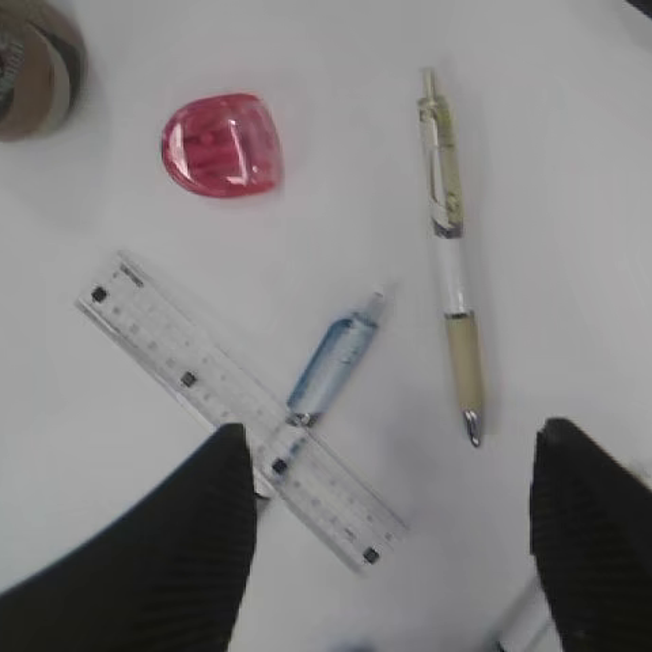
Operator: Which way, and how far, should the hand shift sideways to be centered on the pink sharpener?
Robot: 5.9 centimeters to the left
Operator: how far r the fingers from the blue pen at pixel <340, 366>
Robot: ~14.9 centimeters
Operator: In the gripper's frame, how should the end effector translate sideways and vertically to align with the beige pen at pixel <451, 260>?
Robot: 2.7 centimeters to the right, 2.2 centimeters down
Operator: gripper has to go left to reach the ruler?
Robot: Yes
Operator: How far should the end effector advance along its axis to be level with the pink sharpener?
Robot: ~15.6 centimeters
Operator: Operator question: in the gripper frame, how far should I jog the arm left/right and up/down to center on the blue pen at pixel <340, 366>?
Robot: 1.8 centimeters to the left, 6.2 centimeters down
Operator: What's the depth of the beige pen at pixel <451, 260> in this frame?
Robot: ~26.5 centimeters
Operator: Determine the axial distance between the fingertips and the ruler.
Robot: ~13.9 centimeters
